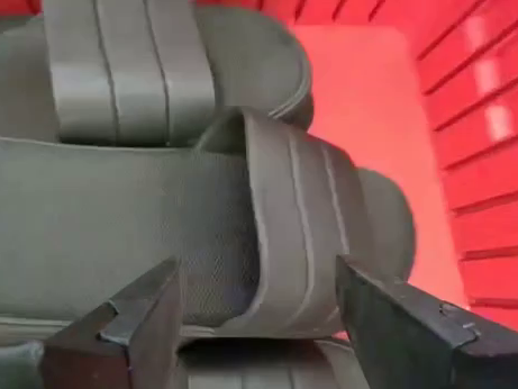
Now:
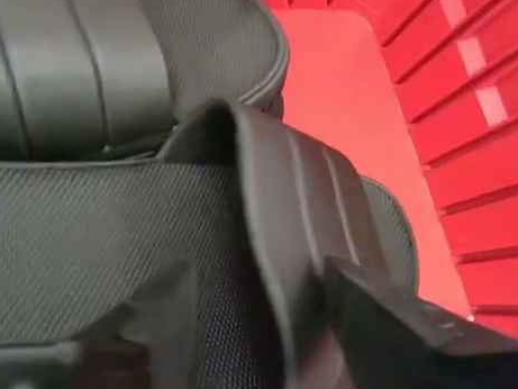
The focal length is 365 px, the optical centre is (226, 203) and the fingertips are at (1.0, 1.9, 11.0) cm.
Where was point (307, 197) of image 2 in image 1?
[303, 190]
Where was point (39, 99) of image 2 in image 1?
[128, 110]
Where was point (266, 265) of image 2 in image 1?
[263, 243]
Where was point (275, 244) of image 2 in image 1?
[273, 228]
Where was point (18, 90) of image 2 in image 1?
[116, 103]
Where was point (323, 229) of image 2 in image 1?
[317, 218]
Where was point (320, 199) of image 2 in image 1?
[316, 192]
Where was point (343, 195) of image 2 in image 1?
[335, 187]
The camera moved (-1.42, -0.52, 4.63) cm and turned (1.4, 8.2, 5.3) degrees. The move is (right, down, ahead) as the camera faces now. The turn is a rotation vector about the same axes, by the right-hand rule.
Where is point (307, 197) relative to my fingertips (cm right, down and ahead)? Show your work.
In image 1: (303, 190)
Lens distortion: small
With the camera's turn undone = (303, 190) rotated by (-1.4, -8.2, -5.3) degrees = (249, 195)
Disparity in x = 249 − 307 = -58 px
Pixels from centre = 249 − 226 = 23 px
Depth = (focal length × move right − pixels from centre × move ahead) ÷ disparity = (365 × (-1.42) − 23 × 4.63) ÷ (-58) = (-518.3 − 106.49) ÷ (-58) = -624.79 ÷ (-58) = 10.8 cm
Right of the camera = (x − centre x) × depth ÷ focal length = (307 − 226) × 10.8 ÷ 365 = 2.4 cm
Down from the camera = (y − centre y) × depth ÷ focal length = (197 − 203) × 10.8 ÷ 365 = -0.2 cm
Offset = (right, down, depth) − fingertips = (2.4, -0.2, 10.8) − (1.0, 1.9, 11.0) = (1.4, -2.1, -0.2) cm
Is that point where the fingertips would close? no
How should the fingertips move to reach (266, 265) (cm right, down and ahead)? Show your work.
In image 1: (263, 243)
Lens distortion: small
With the camera's turn undone = (263, 243) rotated by (-1.4, -8.2, -5.3) degrees = (215, 251)
Disparity in x = 215 − 266 = -51 px
Pixels from centre = 215 − 226 = -11 px
Depth = (focal length × move right − pixels from centre × move ahead) ÷ disparity = (365 × (-1.42) − (-11) × 4.63) ÷ (-51) = (-518.3 − (-50.93)) ÷ (-51) = -467.37 ÷ (-51) = 9.2 cm
Right of the camera = (x − centre x) × depth ÷ focal length = (266 − 226) × 9.2 ÷ 365 = 1.0 cm
Down from the camera = (y − centre y) × depth ÷ focal length = (265 − 203) × 9.2 ÷ 365 = 1.6 cm
Offset = (right, down, depth) − fingertips = (1.0, 1.6, 9.2) − (1.0, 1.9, 11.0) = (0.0, -0.3, -1.8) cm
Is that point where the fingertips would close? yes
